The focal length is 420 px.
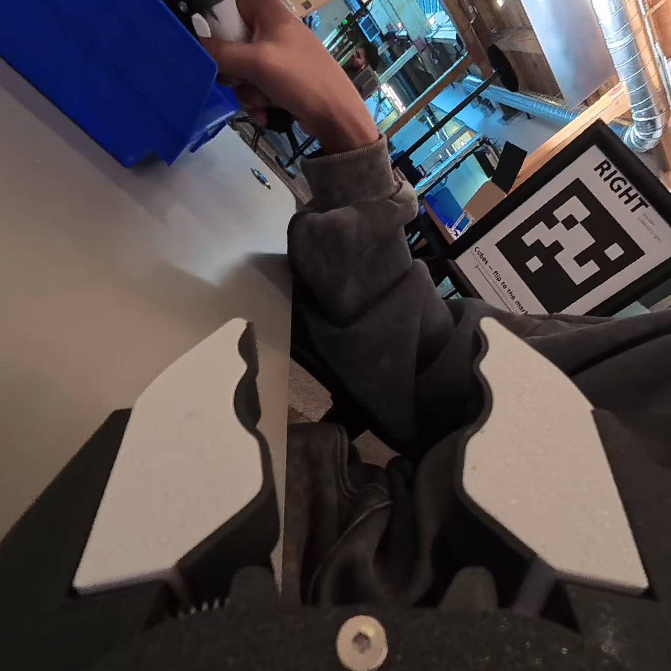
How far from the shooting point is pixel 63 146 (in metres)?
0.284

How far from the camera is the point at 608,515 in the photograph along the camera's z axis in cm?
6.3

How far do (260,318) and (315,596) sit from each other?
0.665 ft

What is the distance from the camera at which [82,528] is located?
68mm

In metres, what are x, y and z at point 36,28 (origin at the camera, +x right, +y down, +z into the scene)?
(-0.178, -0.184, 0.280)

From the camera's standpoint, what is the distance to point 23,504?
14.4 centimetres

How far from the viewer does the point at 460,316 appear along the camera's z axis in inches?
16.98

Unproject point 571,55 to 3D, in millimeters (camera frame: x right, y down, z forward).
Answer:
(2132, -2477, 3691)

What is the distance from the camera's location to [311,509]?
342 millimetres

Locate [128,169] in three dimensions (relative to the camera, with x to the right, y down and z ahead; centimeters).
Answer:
(-14.8, -11.9, 32.8)

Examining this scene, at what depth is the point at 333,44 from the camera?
411.7cm

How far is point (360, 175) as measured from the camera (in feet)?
1.157

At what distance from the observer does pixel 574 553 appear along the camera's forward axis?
5.8 centimetres
